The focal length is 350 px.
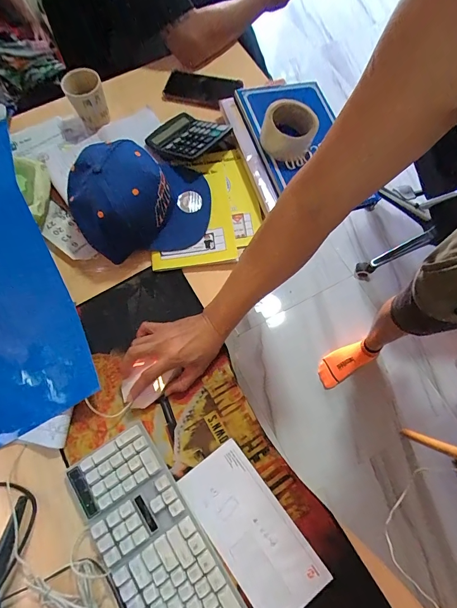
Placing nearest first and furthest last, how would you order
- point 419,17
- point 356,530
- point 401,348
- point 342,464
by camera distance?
point 419,17 < point 356,530 < point 342,464 < point 401,348

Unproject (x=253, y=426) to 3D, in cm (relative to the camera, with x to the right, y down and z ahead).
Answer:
(4.0, 19.1, 53.9)

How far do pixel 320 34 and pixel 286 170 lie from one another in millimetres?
1756

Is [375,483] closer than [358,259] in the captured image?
Yes

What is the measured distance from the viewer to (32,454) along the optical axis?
52.7cm

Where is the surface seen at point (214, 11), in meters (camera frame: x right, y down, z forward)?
(-0.030, -0.622, 0.737)

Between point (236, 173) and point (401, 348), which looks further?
point (401, 348)

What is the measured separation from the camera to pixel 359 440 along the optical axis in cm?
119.3

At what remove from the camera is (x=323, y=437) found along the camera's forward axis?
3.992 feet

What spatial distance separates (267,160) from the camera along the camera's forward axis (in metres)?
0.639

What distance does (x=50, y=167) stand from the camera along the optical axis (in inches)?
26.39

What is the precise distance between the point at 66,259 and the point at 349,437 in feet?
3.493

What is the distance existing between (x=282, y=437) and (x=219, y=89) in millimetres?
1087

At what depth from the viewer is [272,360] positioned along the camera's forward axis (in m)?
1.369

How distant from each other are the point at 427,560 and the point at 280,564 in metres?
0.853

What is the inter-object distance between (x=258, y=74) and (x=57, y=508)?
1134mm

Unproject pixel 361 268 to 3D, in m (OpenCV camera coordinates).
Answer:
(0.525, -0.140, 1.371)

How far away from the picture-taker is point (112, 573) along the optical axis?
44.9 centimetres

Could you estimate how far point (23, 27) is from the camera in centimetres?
132.1

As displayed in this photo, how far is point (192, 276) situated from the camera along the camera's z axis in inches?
24.43

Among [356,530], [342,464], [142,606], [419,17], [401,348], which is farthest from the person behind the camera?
[401,348]

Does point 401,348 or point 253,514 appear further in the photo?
point 401,348

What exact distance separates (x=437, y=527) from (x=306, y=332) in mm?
745
